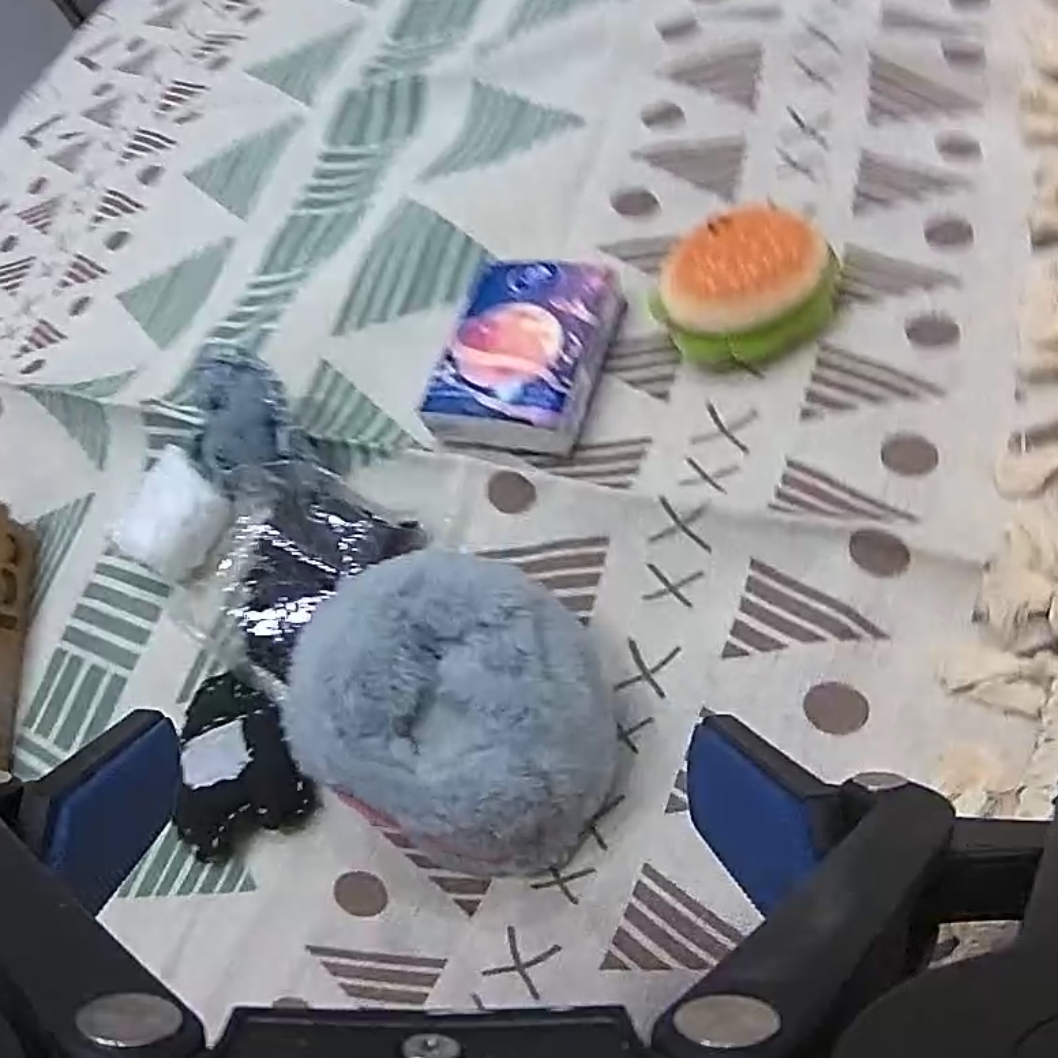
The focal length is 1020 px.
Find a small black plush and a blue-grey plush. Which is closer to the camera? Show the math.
Small black plush: at (267, 791), depth ≈ 30.7 cm
Blue-grey plush: at (450, 700), depth ≈ 24.7 cm
Compare the depths: 24.7 < 30.7
Answer: blue-grey plush
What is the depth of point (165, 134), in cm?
57.8
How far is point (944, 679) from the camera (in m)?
0.235
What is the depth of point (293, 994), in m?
0.279
